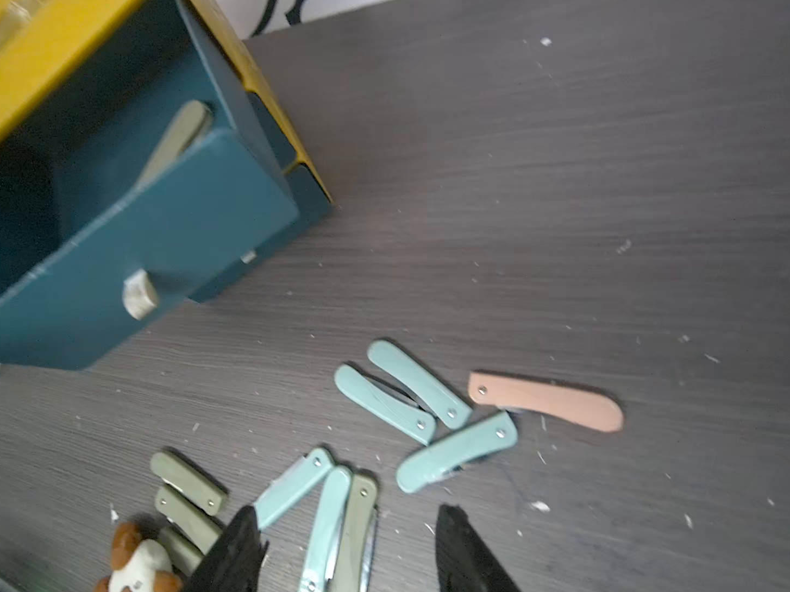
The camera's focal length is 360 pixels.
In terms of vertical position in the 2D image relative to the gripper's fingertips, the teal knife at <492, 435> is further up.
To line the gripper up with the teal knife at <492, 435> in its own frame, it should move 0.10 m to the right and 0.11 m down.
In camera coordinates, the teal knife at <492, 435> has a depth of 0.27 m.
